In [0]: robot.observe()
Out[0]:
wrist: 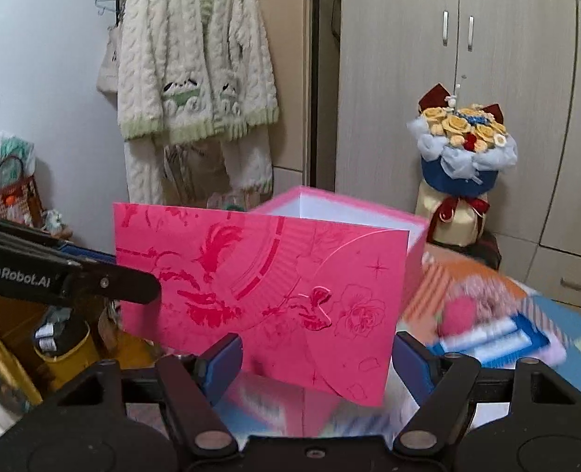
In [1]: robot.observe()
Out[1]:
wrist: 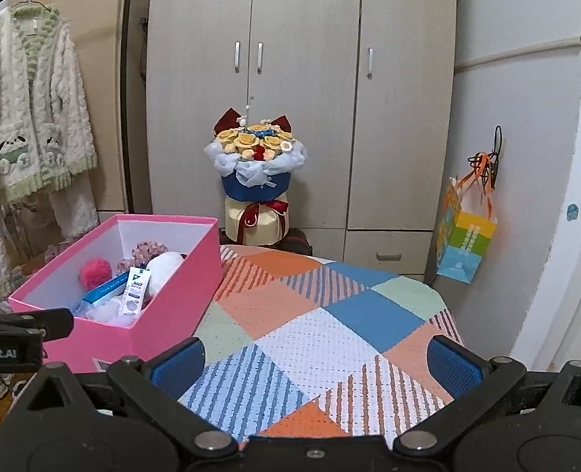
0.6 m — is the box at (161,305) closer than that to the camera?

Yes.

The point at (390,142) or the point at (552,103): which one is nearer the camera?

The point at (552,103).

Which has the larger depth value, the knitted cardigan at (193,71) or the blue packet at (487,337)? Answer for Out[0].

The knitted cardigan.

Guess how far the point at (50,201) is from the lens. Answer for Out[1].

1.22 m.

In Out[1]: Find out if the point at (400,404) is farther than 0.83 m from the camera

No.

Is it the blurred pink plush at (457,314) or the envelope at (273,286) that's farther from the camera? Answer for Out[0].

The blurred pink plush.

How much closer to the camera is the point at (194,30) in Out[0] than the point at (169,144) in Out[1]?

0.23 m.

